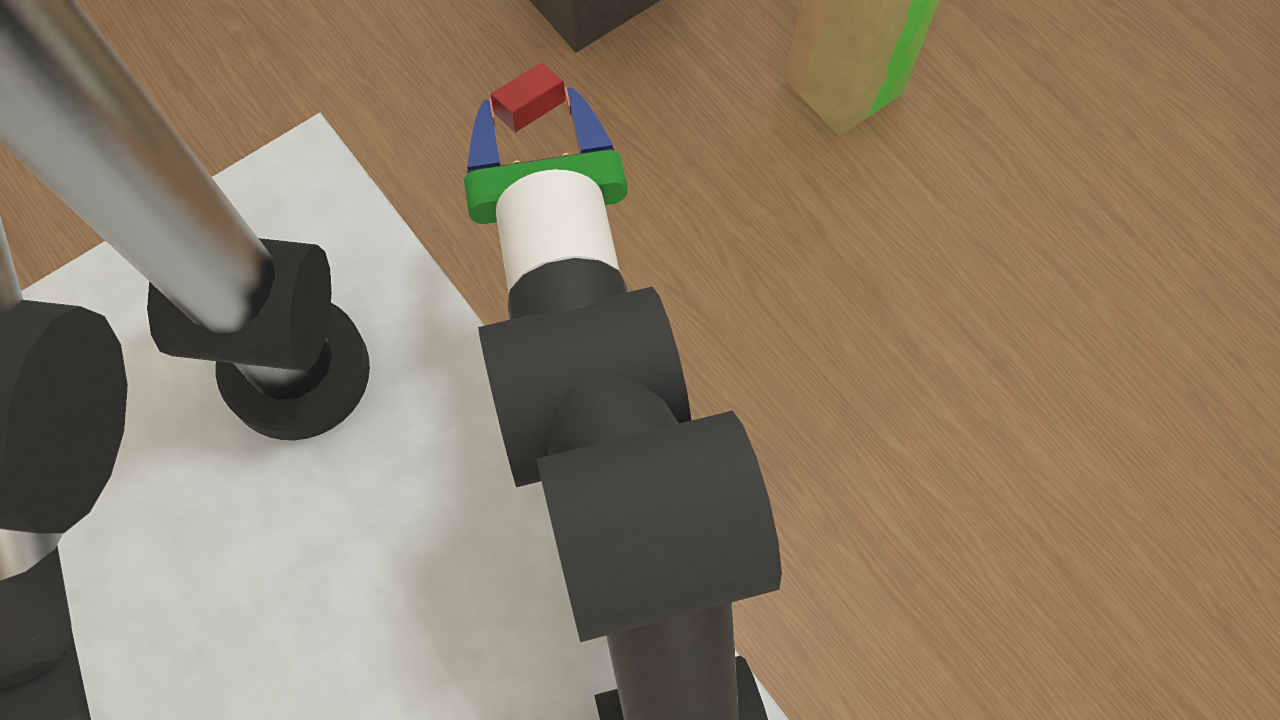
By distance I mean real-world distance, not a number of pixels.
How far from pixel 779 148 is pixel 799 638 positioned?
856 millimetres

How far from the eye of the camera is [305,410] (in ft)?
3.145

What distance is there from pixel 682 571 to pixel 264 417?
1.655 ft

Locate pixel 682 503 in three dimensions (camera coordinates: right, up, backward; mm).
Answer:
(21, -72, -580)

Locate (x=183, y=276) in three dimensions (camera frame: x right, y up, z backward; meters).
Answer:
(-0.285, 0.052, -0.721)

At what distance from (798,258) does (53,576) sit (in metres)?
1.568

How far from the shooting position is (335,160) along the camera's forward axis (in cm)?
108.4

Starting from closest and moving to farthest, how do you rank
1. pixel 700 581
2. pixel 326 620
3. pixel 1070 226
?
1. pixel 700 581
2. pixel 326 620
3. pixel 1070 226

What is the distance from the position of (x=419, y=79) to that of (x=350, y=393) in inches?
49.68

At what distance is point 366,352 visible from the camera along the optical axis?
999 mm

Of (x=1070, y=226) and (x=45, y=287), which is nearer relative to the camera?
(x=45, y=287)

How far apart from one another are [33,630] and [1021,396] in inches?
64.43

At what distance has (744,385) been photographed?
1.895 m

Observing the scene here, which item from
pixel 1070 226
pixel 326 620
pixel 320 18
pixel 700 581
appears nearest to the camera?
pixel 700 581

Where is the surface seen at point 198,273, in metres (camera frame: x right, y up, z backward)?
(-0.278, 0.054, -0.726)

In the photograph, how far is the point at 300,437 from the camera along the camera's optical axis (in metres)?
0.977

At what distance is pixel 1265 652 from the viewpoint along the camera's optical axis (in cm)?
175.2

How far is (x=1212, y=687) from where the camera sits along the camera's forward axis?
1.732 meters

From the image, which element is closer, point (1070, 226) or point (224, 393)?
point (224, 393)

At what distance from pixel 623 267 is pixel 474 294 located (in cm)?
25.6

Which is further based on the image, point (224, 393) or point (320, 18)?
point (320, 18)

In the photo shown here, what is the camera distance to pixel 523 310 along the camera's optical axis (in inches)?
27.94

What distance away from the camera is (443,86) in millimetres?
2094
